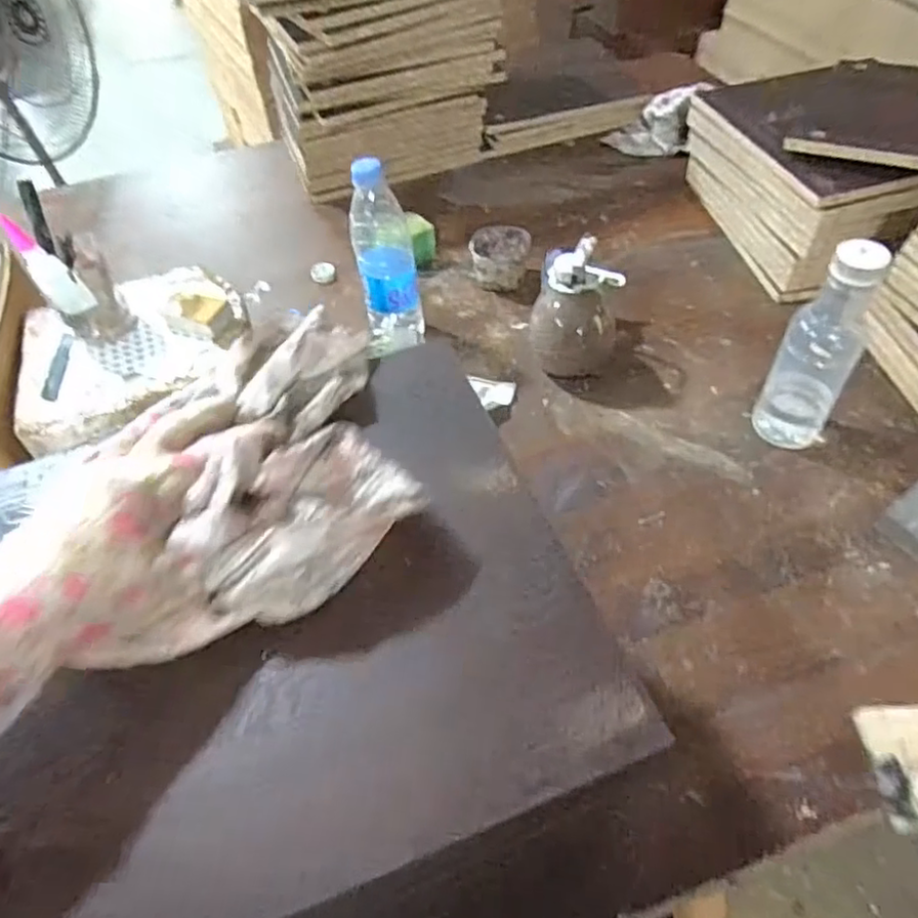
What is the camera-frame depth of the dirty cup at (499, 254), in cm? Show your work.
Opposite edges: (500, 224), (500, 292)
True size parallel to the image plane ≈ 8.8 cm
Apparent size = 292 - 224 = 68 px
Focal length ≈ 670 px
Depth = focal length · true size / apparent size = 670 · 8.8 / 68 = 86.7 cm
